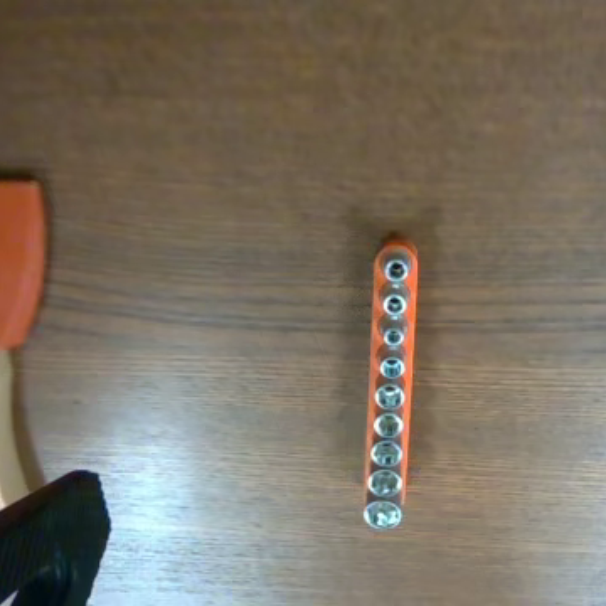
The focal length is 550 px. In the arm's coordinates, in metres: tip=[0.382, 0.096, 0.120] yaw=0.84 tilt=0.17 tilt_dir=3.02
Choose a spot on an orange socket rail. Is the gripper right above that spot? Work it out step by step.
Orange socket rail: pixel (394, 292)
Where the gripper would land: (395, 304)
Offset right in the image ≈ -0.001 m
Offset up in the image ≈ 0.004 m
Image right, in the arm's axes = (cos(yaw), sin(yaw)) = (cos(0.84), sin(0.84)) = (0.667, 0.745)
Image up, in the arm's axes = (-sin(yaw), cos(yaw)) = (-0.745, 0.667)
Move = offset right × image right + offset up × image up = -0.001 × (0.667, 0.745) + 0.004 × (-0.745, 0.667) = (-0.004, 0.002) m
Target = tip + move = (0.382, 0.096) + (-0.004, 0.002) = (0.378, 0.098) m
Length of the move = √((-0.004)² + 0.002²) = 0.004 m
Lined up (within 0.02 m)? 0.004 < 0.02, so yes
